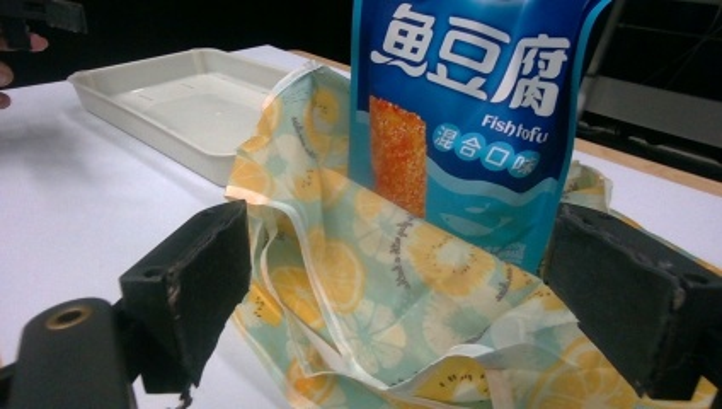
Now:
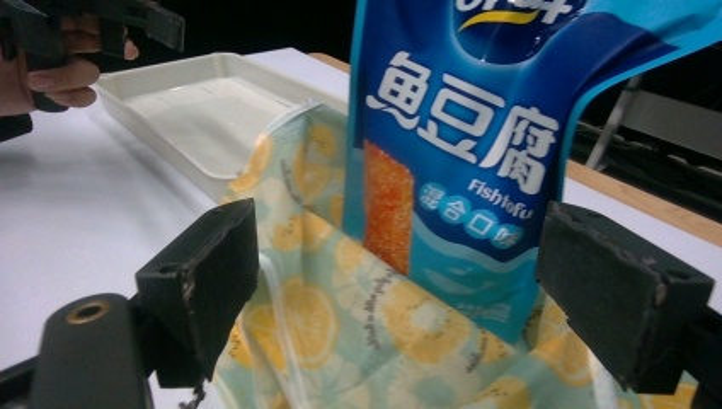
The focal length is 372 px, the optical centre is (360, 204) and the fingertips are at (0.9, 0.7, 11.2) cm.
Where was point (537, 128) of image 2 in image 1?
[547, 52]
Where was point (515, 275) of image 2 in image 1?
[531, 208]
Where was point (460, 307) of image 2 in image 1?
[480, 247]
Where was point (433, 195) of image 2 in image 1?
[447, 135]
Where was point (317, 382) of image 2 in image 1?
[352, 326]
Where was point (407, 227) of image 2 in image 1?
[422, 174]
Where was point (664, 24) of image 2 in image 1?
out of view
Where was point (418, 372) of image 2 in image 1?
[450, 305]
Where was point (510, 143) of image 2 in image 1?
[520, 74]
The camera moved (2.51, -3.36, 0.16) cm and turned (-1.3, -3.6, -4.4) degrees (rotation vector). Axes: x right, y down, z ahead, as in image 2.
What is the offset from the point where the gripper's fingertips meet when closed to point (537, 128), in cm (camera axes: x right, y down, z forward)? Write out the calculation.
Match in image 1: (547, 52)
Lens distortion: small
Corrected for the turn = (547, 52) rotated by (1.3, 3.6, 4.4) degrees = (591, 53)
Disparity in y = 53 − 128 = -75 px
Pixels from centre = 53 − 204 = -151 px
Depth = (focal length × move down − pixels from centre × move ahead) / disparity = (372 × (-3.36) − (-151) × 0.16) / (-75) = (-1249.92 − (-24.16)) / (-75) = -1225.76 / (-75) = 16.3 cm
Right of the camera = (x − centre x) × depth / focal length = (537 − 360) × 16.3 / 372 = 7.8 cm
Down from the camera = (y − centre y) × depth / focal length = (128 − 204) × 16.3 / 372 = -3.3 cm
Offset = (right, down, depth) − fingertips = (7.8, -3.3, 16.3) − (0.9, 0.7, 11.2) = (6.9, -4.0, 5.1) cm
Between the fingers? no
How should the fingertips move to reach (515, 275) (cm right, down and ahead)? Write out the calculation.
Match in image 1: (531, 208)
Lens distortion: small
Corrected for the turn = (531, 208) rotated by (1.3, 3.6, 4.4) degrees = (560, 214)
Disparity in y = 214 − 275 = -61 px
Pixels from centre = 214 − 204 = 10 px
Depth = (focal length × move down − pixels from centre × move ahead) / disparity = (372 × (-3.36) − 10 × 0.16) / (-61) = (-1249.92 − 1.6) / (-61) = -1251.52 / (-61) = 20.5 cm
Right of the camera = (x − centre x) × depth / focal length = (515 − 360) × 20.5 / 372 = 8.5 cm
Down from the camera = (y − centre y) × depth / focal length = (275 − 204) × 20.5 / 372 = 3.9 cm
Offset = (right, down, depth) − fingertips = (8.5, 3.9, 20.5) − (0.9, 0.7, 11.2) = (7.6, 3.2, 9.3) cm
Between the fingers? no
